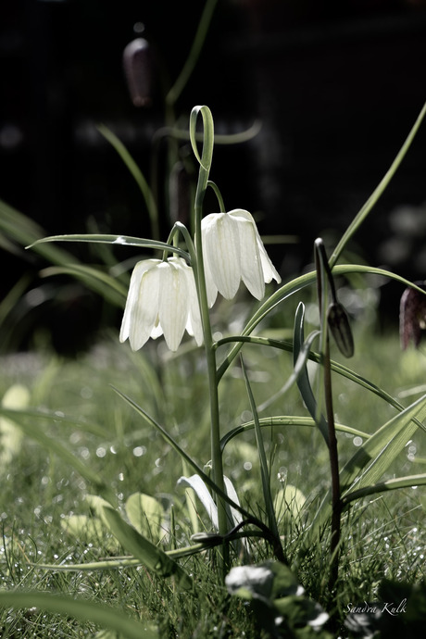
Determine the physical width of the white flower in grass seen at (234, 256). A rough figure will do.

3 centimetres

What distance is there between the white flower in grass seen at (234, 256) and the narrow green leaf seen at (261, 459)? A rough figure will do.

9 centimetres

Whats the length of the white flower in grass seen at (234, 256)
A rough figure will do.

4 centimetres

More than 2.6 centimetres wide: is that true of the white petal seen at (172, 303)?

No

